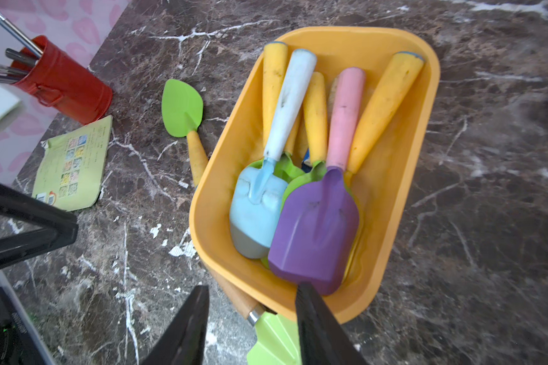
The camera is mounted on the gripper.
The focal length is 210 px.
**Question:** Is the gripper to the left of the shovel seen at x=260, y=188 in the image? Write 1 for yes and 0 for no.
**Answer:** 1

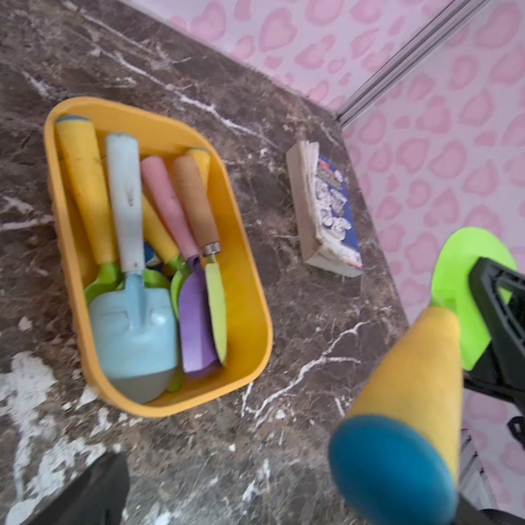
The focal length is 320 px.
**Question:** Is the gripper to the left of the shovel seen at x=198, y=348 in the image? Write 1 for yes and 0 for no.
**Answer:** 0

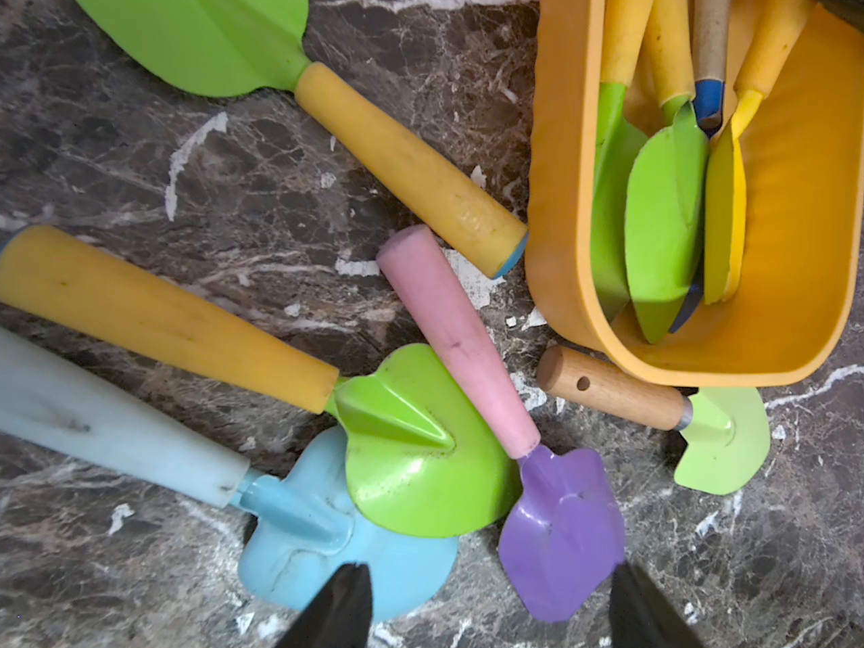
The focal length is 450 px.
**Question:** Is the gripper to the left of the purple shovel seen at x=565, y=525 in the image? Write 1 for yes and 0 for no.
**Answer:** 1

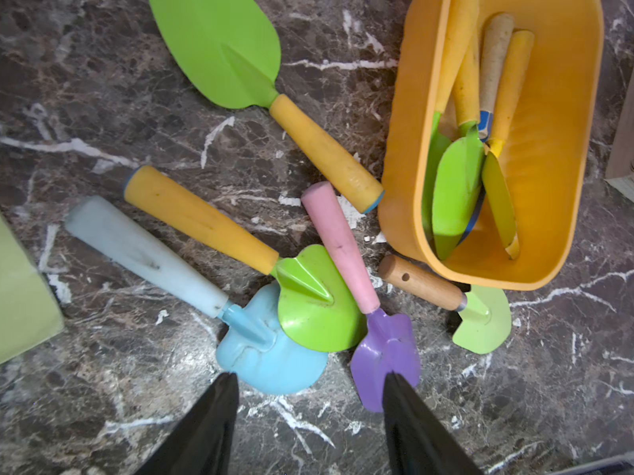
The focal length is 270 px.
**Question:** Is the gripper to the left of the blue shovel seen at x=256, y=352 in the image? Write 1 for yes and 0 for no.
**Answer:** 0

